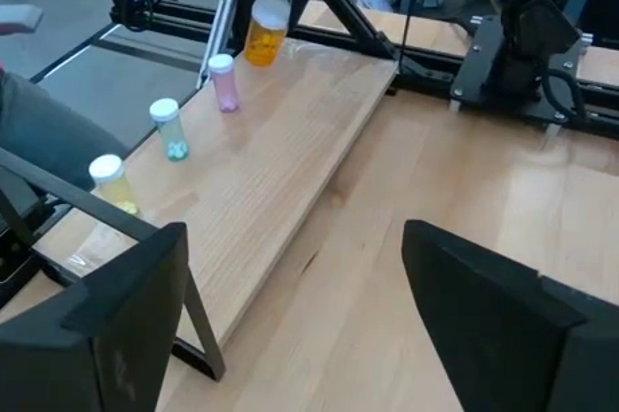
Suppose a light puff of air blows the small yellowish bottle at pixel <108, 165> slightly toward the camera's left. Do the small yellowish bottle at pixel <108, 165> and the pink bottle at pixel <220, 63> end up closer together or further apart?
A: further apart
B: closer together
A
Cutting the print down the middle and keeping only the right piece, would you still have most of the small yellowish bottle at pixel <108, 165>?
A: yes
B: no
B
